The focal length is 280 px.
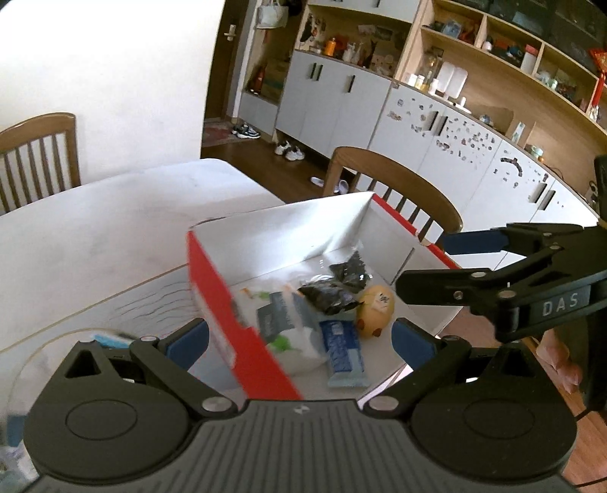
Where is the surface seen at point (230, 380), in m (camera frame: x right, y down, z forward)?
(-0.075, 0.138, 0.272)

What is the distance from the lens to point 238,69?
2.548 metres

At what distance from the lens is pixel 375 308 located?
332 millimetres

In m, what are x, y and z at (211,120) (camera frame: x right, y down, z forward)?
(-1.018, -1.494, 2.871)

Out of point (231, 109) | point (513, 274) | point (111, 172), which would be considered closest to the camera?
point (513, 274)

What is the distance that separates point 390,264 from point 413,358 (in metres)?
0.330

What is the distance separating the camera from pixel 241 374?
0.250 metres

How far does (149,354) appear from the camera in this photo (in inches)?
3.13

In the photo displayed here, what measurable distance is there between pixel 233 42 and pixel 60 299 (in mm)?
3154

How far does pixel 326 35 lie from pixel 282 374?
2868 millimetres

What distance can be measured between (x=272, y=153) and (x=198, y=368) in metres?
2.551

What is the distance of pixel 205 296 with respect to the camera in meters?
0.272

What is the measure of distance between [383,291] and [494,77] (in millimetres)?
2015

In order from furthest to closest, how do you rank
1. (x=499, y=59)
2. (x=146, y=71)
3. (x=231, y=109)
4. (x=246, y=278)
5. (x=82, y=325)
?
(x=231, y=109)
(x=499, y=59)
(x=146, y=71)
(x=246, y=278)
(x=82, y=325)

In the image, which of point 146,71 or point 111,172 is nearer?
point 146,71

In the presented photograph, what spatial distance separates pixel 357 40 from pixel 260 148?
140.6 centimetres

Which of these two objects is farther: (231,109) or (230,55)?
(231,109)

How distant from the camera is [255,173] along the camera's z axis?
7.316 feet

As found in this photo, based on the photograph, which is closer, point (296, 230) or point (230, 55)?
point (296, 230)

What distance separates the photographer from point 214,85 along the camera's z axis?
8.586 feet

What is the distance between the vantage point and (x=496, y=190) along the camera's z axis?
4.669 ft

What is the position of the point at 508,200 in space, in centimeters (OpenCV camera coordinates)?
(127.7, -31.3, 138.3)

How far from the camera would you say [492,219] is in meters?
1.496
